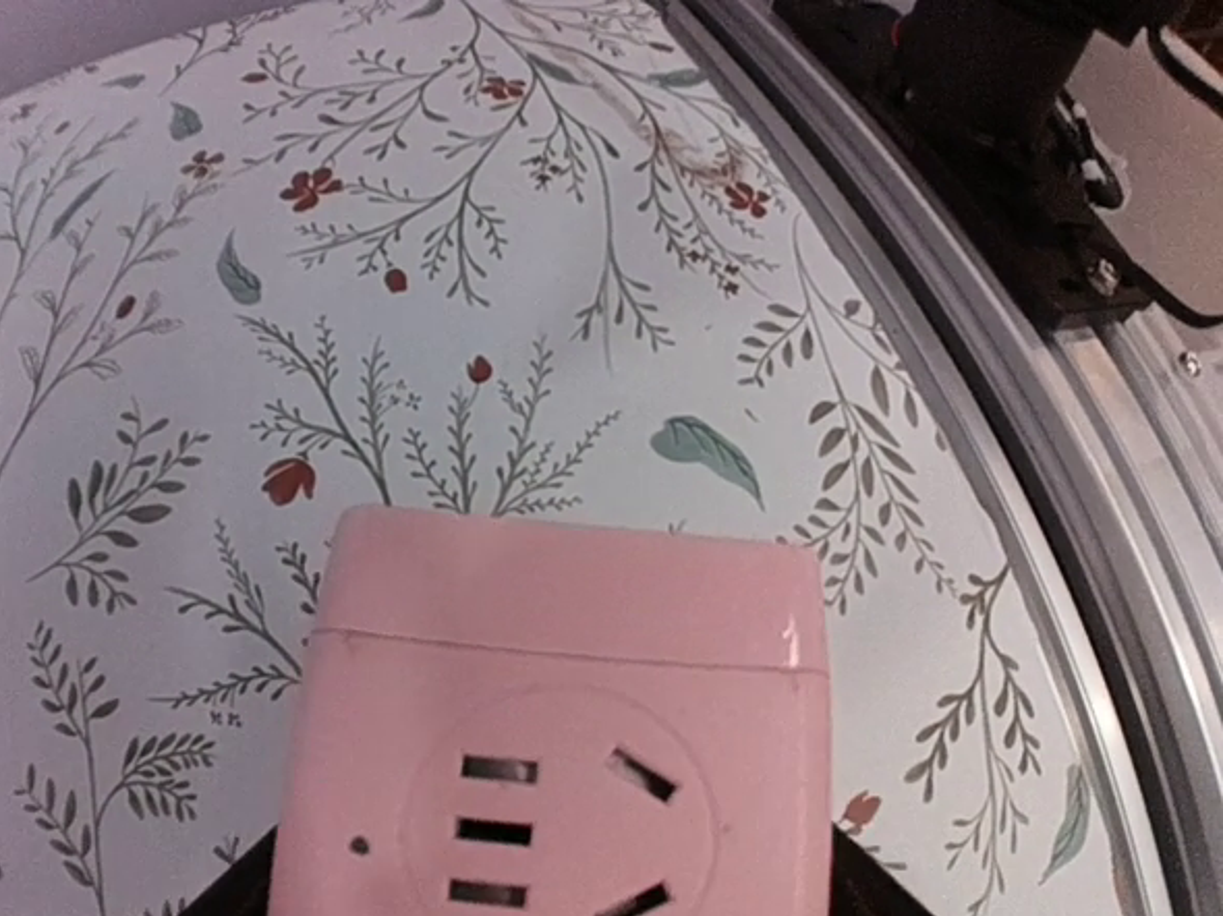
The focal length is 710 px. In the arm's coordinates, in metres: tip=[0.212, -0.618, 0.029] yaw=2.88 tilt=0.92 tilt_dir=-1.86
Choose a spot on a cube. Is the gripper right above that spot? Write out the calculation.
Cube: pixel (550, 767)
Going straight down, the gripper lands at: (556, 851)
Gap right in the image ~ -0.002 m
Gap up in the image ~ 0.010 m
Image right, in the arm's axes = (cos(yaw), sin(yaw)) = (cos(2.88), sin(2.88)) = (-0.966, 0.259)
Image up, in the arm's axes = (-sin(yaw), cos(yaw)) = (-0.259, -0.966)
Move = gap right * image right + gap up * image up = -0.002 * (-0.966, 0.259) + 0.010 * (-0.259, -0.966) = (-0.001, -0.010) m
New position = tip + move = (0.212, -0.618) + (-0.001, -0.010) = (0.211, -0.628) m
Distance to move = sqrt((-0.001)**2 + (-0.010)**2) = 0.010 m
Lined up (within 0.02 m)? 0.010 < 0.02, so yes
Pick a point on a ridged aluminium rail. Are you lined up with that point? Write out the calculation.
Ridged aluminium rail: pixel (1141, 622)
Going straight down, the gripper lands at: (556, 851)
Gap right in the image ~ 0.158 m
Gap up in the image ~ 0.038 m
Image right, in the arm's axes = (cos(yaw), sin(yaw)) = (cos(2.88), sin(2.88)) = (-0.966, 0.259)
Image up, in the arm's axes = (-sin(yaw), cos(yaw)) = (-0.259, -0.966)
Move = gap right * image right + gap up * image up = 0.158 * (-0.966, 0.259) + 0.038 * (-0.259, -0.966) = (-0.162, 0.004) m
New position = tip + move = (0.212, -0.618) + (-0.162, 0.004) = (0.050, -0.614) m
Distance to move = sqrt((-0.162)**2 + 0.004**2) = 0.162 m
Lined up (within 0.02 m)? 0.162 >= 0.02, so no
